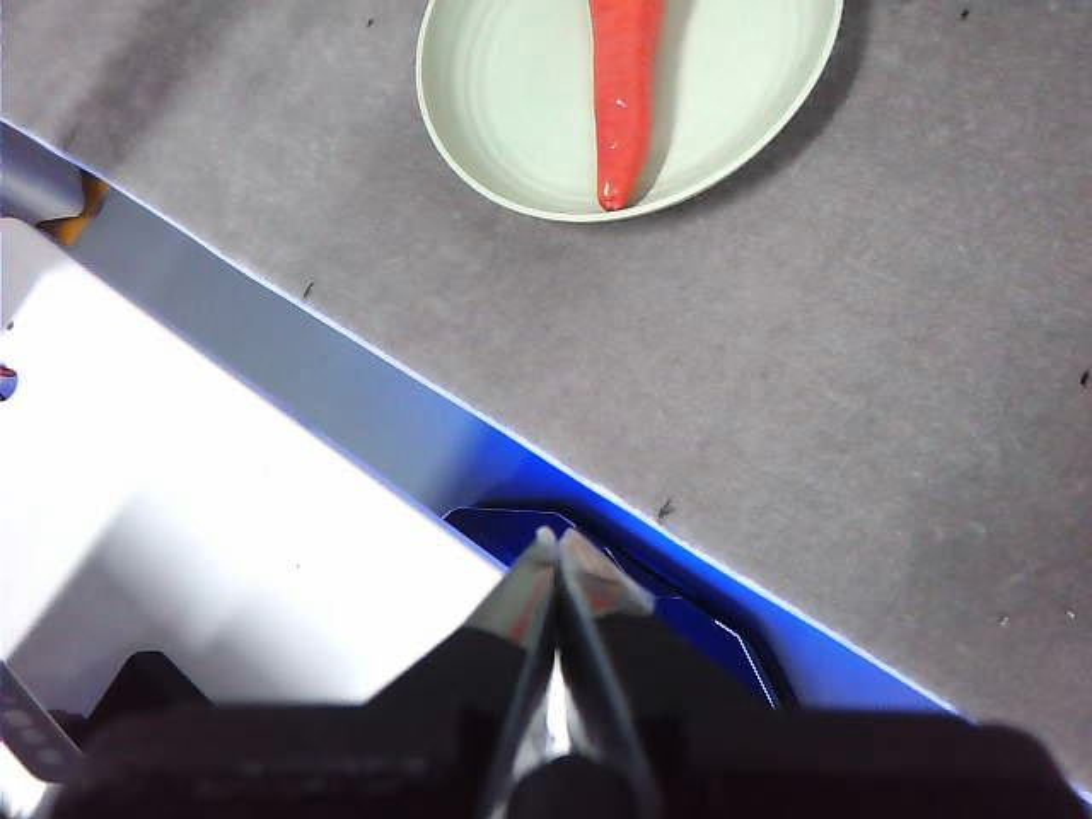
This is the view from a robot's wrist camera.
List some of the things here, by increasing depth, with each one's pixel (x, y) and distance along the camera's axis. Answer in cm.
1. red chili pepper: [625, 33]; 34.0 cm
2. pale green plate: [505, 86]; 39.4 cm

